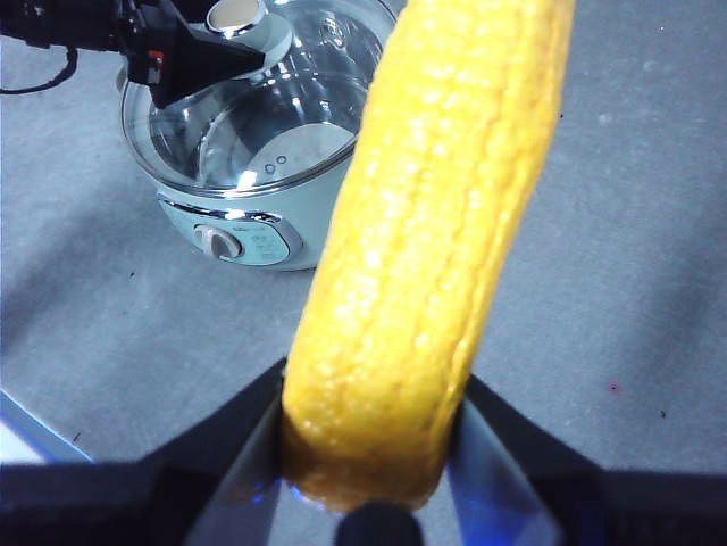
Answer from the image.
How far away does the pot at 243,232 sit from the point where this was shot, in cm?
39.9 centimeters
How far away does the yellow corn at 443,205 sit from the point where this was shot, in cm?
9.4 centimeters
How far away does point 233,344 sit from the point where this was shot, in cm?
46.4 centimeters
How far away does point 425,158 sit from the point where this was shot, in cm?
9.4 centimeters
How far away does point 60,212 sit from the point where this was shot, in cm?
56.7 centimeters
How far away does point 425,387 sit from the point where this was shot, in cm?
9.5 centimeters
